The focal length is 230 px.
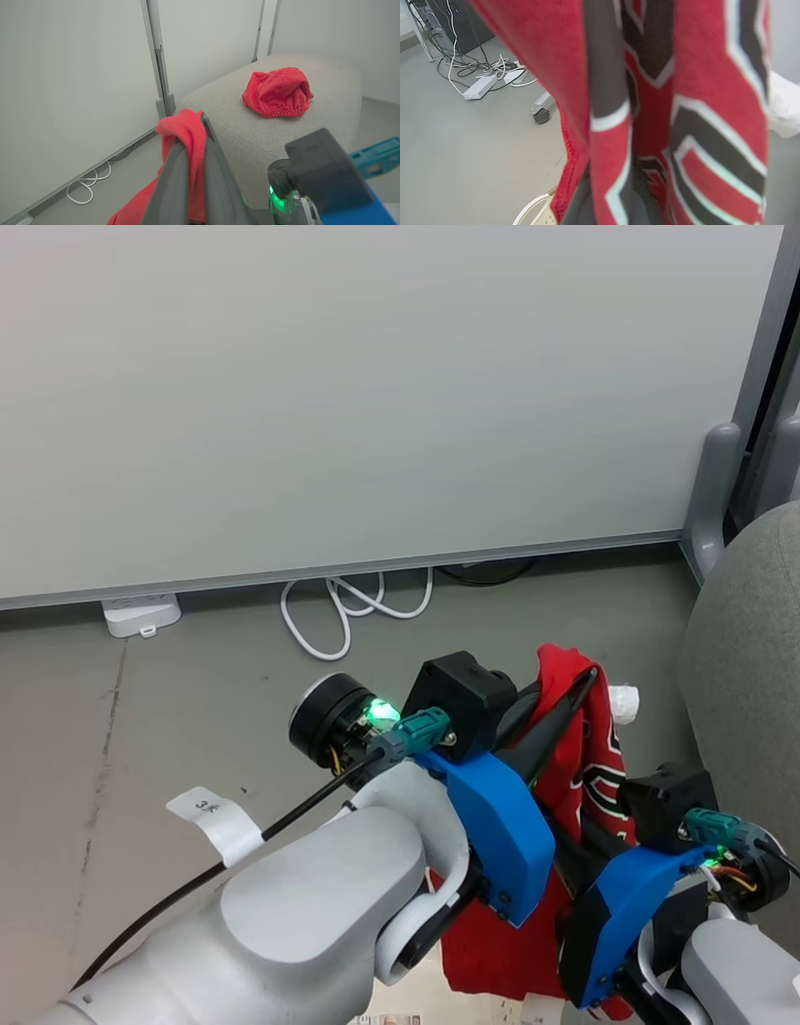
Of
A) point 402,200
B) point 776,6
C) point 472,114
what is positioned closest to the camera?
point 776,6

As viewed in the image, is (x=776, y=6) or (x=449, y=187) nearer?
(x=776, y=6)

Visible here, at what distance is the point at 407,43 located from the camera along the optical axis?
2274 mm

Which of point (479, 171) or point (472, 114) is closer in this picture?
point (479, 171)

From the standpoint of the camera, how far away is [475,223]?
0.614 meters

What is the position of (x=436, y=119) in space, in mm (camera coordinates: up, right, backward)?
(-32, -783, -1108)

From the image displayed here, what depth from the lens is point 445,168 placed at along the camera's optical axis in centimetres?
81.7

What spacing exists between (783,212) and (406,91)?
1.964 metres

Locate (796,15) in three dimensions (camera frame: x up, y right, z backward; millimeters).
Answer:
(220, 438, -476)

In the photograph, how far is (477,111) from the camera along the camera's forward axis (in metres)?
1.088

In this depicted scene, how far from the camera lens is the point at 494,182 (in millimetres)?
719

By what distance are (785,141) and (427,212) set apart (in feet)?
3.608

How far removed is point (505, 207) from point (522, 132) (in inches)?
12.78

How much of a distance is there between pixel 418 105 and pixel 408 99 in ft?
0.508

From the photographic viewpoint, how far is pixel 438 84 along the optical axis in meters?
1.433

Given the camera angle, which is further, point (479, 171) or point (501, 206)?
point (479, 171)

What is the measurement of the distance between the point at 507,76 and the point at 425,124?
0.448 meters

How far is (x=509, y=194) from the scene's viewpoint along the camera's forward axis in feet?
2.199

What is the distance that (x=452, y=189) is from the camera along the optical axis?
2.401 feet

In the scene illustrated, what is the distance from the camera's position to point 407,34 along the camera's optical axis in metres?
2.344

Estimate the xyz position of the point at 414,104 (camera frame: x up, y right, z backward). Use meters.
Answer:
(0.045, -1.031, -1.288)

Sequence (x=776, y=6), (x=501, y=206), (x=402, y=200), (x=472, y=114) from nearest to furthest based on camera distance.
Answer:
(x=776, y=6), (x=501, y=206), (x=402, y=200), (x=472, y=114)

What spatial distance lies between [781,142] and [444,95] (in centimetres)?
156.5
